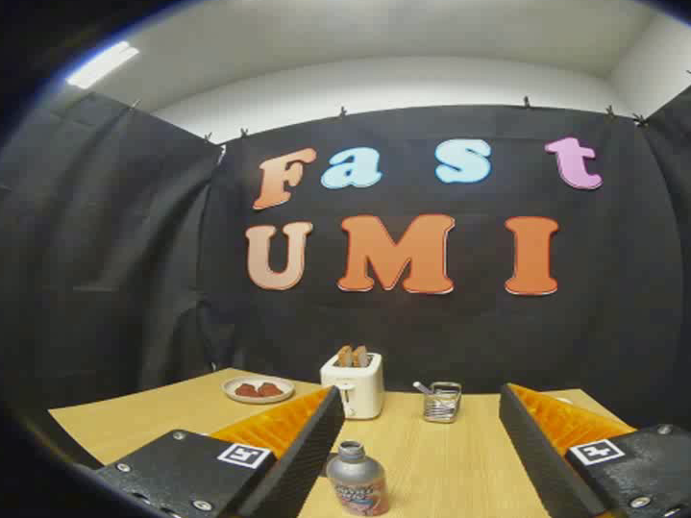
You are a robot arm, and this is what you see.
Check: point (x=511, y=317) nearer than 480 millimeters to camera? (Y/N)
N
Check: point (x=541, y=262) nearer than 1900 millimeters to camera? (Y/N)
Y
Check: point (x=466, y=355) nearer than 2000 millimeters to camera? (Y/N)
Y
